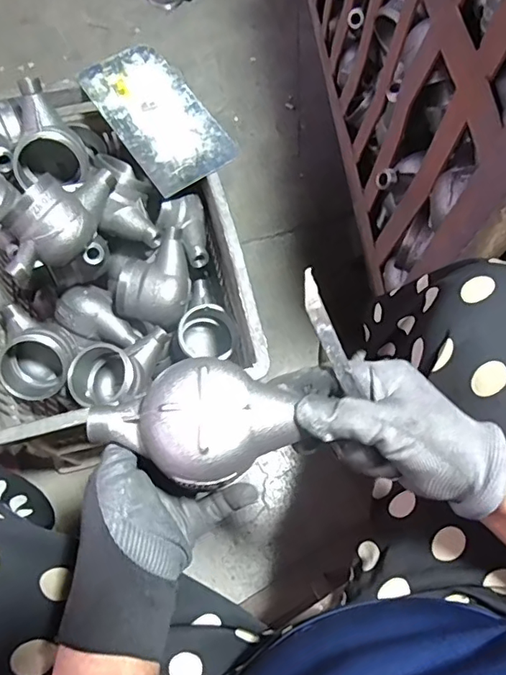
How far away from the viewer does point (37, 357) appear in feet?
2.431

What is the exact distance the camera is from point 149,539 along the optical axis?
31.8cm

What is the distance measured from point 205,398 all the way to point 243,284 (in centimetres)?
34.2

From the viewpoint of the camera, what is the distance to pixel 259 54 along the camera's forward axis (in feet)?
4.048

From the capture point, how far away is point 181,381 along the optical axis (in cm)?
32.9

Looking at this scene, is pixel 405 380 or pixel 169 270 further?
pixel 169 270

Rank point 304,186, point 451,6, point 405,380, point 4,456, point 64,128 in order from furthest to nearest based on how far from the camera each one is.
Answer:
point 304,186 → point 4,456 → point 64,128 → point 451,6 → point 405,380

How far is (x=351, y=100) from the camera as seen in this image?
900 mm

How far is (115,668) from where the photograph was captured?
28.3cm

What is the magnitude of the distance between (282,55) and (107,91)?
637 mm

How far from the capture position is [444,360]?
0.428 metres

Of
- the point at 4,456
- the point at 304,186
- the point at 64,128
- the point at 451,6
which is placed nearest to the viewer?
the point at 451,6

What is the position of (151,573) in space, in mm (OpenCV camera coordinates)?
(-62, 143, 312)

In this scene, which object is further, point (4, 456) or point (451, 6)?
point (4, 456)

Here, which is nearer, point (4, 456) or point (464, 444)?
point (464, 444)

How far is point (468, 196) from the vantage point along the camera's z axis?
1.706 feet

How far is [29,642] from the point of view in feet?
1.112

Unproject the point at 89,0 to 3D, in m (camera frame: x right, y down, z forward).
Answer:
(-0.414, -0.852, 1.299)

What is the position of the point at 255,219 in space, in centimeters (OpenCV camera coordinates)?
(0.5, -24.0, 104.1)

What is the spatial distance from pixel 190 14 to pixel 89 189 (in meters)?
0.898

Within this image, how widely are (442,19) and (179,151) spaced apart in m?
0.357

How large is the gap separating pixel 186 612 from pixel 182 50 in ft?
4.049

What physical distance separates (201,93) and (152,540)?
1.109m
